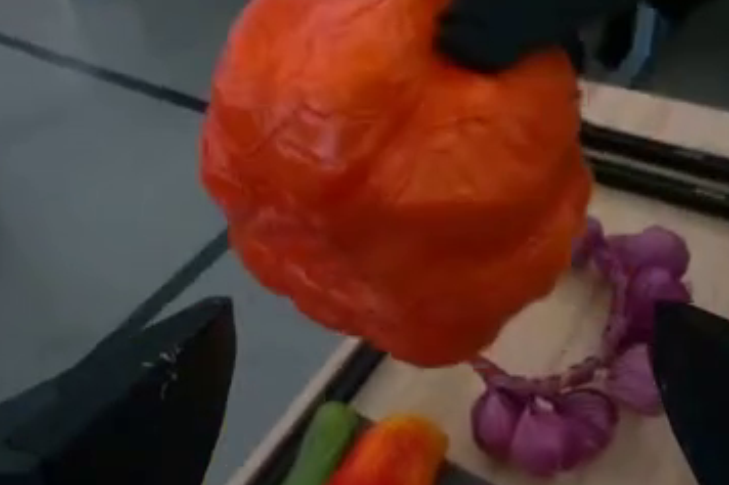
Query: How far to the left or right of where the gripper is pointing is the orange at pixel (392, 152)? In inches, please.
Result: left: 0.4 inches
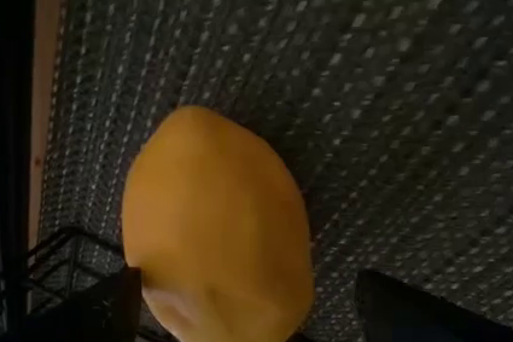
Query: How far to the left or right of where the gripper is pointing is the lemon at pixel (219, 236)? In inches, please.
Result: left: 0.4 inches
